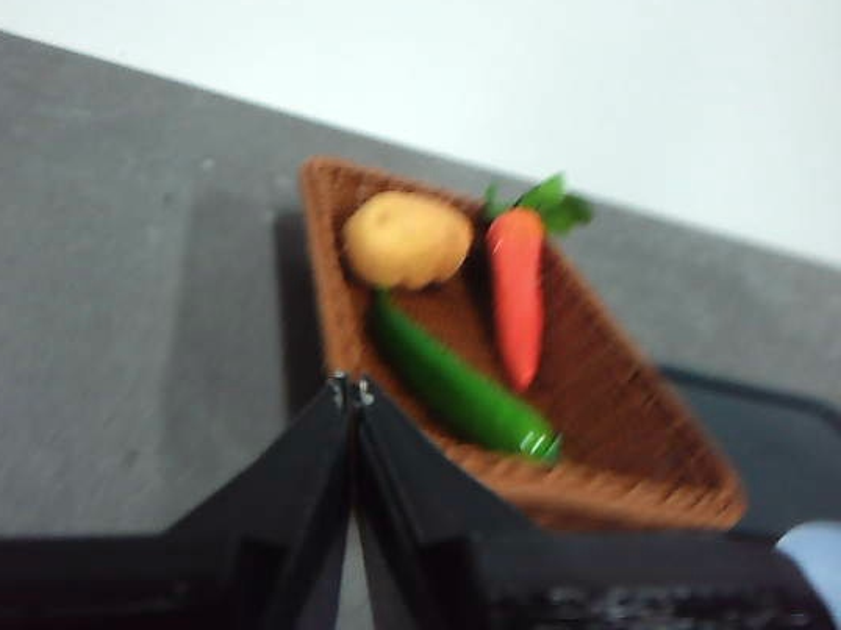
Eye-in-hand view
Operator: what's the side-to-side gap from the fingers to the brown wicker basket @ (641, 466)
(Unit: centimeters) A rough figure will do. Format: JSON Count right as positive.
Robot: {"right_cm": 15}
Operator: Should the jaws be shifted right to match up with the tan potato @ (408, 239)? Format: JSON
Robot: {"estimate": true}
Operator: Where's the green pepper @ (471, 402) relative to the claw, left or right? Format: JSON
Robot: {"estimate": "right"}
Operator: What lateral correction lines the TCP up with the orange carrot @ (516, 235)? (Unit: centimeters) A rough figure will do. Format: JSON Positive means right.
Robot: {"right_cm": 11}
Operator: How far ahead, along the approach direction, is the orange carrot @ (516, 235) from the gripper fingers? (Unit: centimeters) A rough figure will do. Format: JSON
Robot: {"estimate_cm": 35}
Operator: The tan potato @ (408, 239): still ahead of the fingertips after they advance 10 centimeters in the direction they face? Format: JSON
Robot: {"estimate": true}
